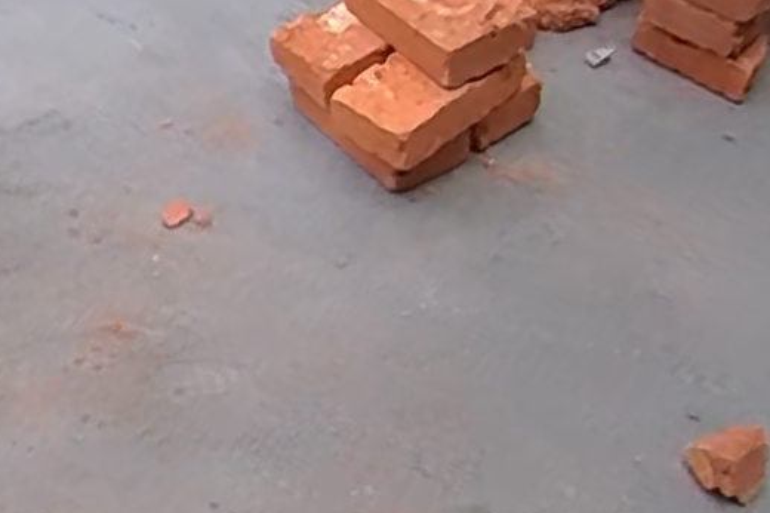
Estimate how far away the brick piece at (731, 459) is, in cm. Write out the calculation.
Edge pixels: (683, 459), (768, 459)
Real size ≈ 7.1 cm
Size in the image = 768 − 683 = 85 px
Focal length ≈ 1060 px
Distance = focal length × real size ÷ size in the image = 1060 × 7.1 ÷ 85 = 88.5 cm
